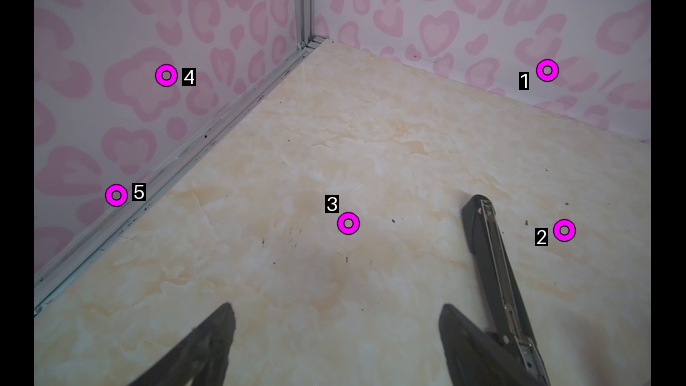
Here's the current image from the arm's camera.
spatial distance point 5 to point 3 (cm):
31.9
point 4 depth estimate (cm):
30.0
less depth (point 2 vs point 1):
point 2
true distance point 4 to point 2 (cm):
57.0
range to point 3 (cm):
26.1
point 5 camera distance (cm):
29.5
